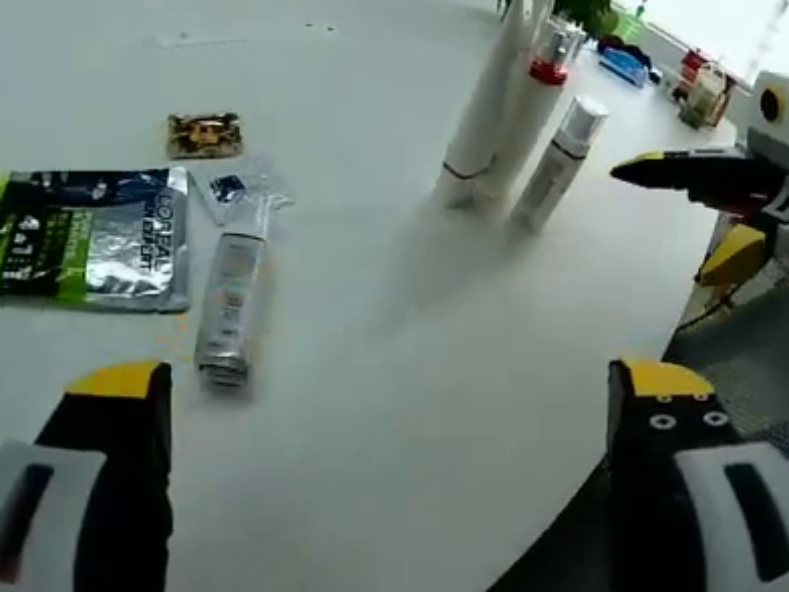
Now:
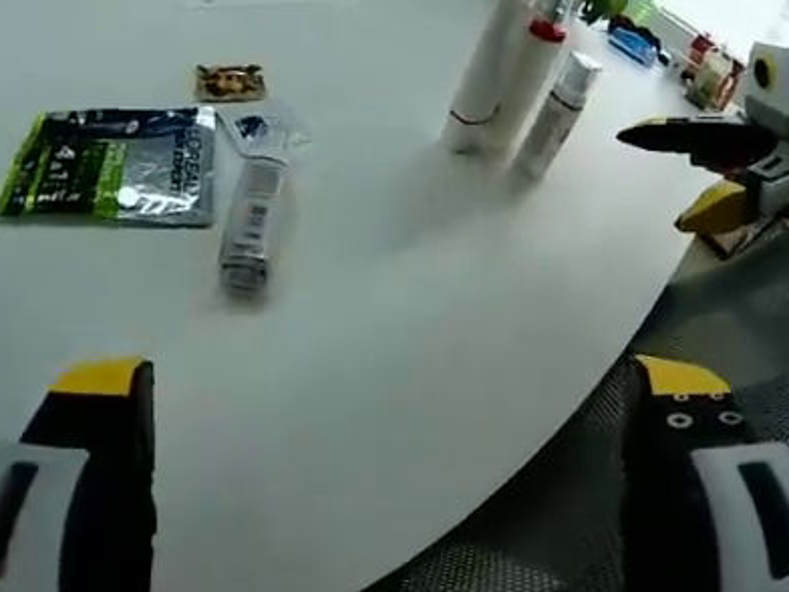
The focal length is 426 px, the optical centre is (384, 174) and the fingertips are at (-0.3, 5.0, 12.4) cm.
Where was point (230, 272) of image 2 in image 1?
[207, 371]
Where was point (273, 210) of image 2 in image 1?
[250, 296]
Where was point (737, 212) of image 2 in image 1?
[756, 261]
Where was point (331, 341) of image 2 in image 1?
[323, 436]
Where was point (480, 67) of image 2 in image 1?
[476, 115]
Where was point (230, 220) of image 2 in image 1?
[205, 309]
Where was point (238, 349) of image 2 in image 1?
[226, 445]
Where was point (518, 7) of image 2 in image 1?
[518, 46]
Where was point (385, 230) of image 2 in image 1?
[377, 303]
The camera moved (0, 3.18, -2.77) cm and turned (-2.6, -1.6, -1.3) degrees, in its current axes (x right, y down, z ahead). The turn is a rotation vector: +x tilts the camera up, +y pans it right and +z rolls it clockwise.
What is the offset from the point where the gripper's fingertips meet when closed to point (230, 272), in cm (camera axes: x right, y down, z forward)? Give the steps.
Match in image 1: (207, 371)
Lens distortion: too large to triangulate
Depth ~ 20.6 cm
Right of the camera ~ -8.0 cm
Down from the camera ~ 5.1 cm
Offset = (right, down, depth) - fingertips = (-8.0, 5.1, 20.6) - (-0.3, 5.0, 12.4) = (-7.7, 0.1, 8.2) cm
Would the fingertips close on that exact spot? no
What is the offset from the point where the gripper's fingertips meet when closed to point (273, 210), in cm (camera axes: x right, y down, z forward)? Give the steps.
Match in image 1: (250, 296)
Lens distortion: too large to triangulate
Depth ~ 23.2 cm
Right of the camera ~ -6.2 cm
Down from the camera ~ 2.0 cm
Offset = (right, down, depth) - fingertips = (-6.2, 2.0, 23.2) - (-0.3, 5.0, 12.4) = (-5.9, -3.0, 10.8) cm
Would the fingertips close on that exact spot? no
